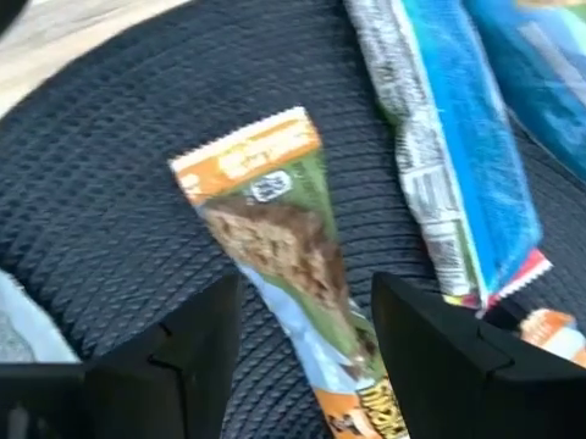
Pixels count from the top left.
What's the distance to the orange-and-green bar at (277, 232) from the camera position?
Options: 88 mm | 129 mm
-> 129 mm
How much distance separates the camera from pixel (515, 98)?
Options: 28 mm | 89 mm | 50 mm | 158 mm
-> 158 mm
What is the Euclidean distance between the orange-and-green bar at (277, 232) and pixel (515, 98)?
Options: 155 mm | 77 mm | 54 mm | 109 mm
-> 109 mm
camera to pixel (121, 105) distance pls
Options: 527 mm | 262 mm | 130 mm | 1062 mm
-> 130 mm
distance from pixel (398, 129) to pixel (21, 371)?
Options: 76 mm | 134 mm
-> 134 mm
